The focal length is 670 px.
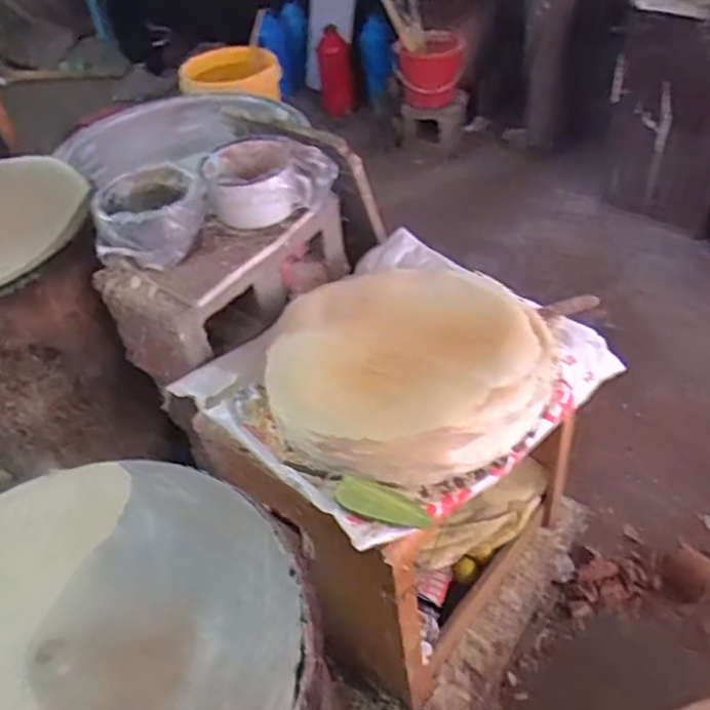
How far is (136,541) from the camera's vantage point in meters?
0.578

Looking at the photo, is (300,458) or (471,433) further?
(300,458)

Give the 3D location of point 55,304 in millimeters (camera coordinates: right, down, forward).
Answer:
(-460, -78, 1025)

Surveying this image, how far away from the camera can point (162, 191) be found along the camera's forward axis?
1.033 meters

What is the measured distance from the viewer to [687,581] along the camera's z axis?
136.7 centimetres

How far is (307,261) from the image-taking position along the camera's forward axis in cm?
119.2

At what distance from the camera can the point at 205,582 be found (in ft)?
1.795

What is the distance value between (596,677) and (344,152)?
106.4 centimetres

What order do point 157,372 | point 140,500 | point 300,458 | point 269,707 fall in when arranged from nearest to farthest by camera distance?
point 269,707 → point 140,500 → point 300,458 → point 157,372

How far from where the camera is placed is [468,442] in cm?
77.6

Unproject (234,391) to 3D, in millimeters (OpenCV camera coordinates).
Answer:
(-173, 52, 959)

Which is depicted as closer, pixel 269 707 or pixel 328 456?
pixel 269 707

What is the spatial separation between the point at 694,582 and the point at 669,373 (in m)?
0.593

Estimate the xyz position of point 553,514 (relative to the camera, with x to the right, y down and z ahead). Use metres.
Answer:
(0.385, 0.310, 1.294)

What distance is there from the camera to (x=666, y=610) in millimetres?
1331

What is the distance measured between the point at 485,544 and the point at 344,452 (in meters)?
0.522

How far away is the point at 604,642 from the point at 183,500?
101.8cm

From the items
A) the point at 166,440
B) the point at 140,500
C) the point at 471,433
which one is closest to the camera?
the point at 140,500

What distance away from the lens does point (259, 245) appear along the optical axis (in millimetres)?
1035

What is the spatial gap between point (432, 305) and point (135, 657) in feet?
2.054

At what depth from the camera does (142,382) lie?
3.956 feet

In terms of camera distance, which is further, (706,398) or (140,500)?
(706,398)

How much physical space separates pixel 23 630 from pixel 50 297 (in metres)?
0.611
